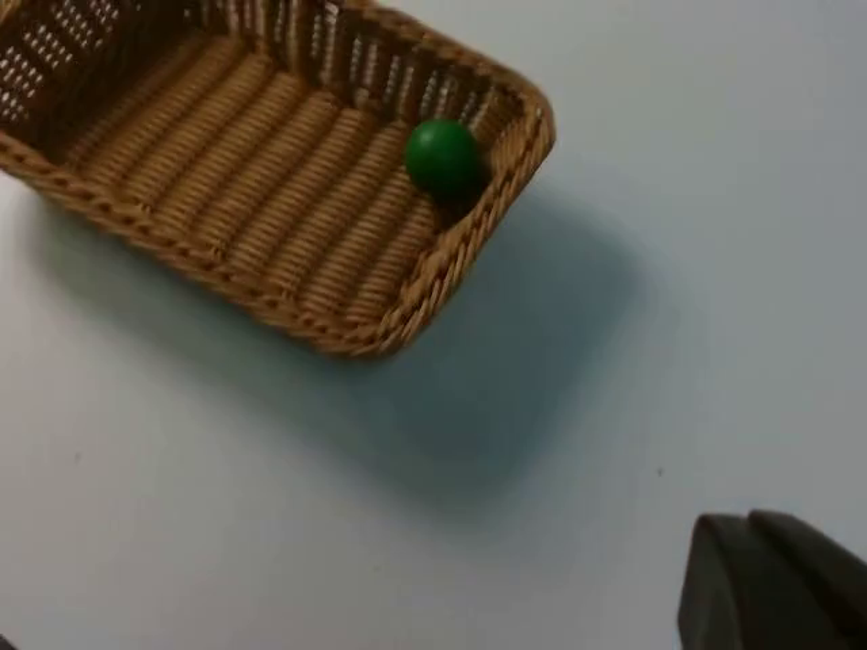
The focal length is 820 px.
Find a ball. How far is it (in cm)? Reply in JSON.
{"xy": [442, 156], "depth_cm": 45.2}
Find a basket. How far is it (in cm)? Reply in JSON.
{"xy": [405, 305], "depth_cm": 38.6}
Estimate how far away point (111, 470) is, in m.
0.410
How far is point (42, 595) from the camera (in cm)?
38.7
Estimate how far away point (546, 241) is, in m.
0.486
